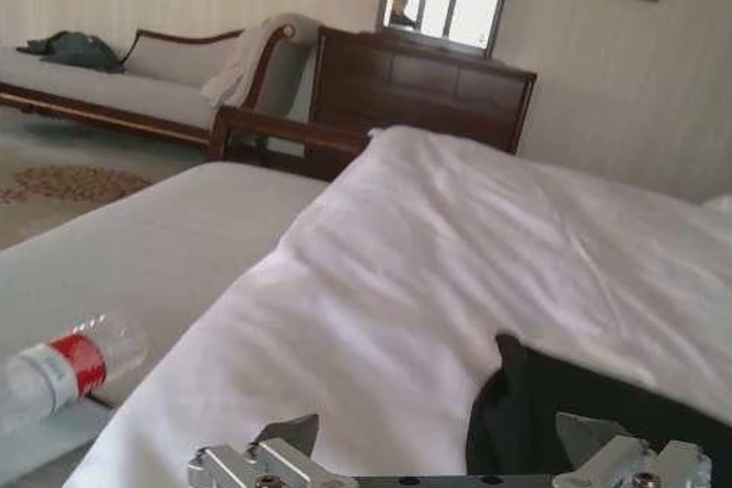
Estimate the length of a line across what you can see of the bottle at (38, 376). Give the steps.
Physical size ≈ 6.1 cm
Opposite edges: (26, 351), (56, 411)
Apparent size = √((56 − 26)² + (411 − 351)²) = 67 px
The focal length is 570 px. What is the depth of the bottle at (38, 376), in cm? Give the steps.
Distance from the camera = focal length × physical size ÷ apparent size = 570 × 6.1 ÷ 67 = 51.9 cm
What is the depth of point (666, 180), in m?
3.563
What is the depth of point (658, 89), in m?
3.377
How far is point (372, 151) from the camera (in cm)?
132.3
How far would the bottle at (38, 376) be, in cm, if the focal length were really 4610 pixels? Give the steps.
Distance from the camera = focal length × physical size ÷ apparent size = 4610 × 6.1 ÷ 67 = 419.7 cm
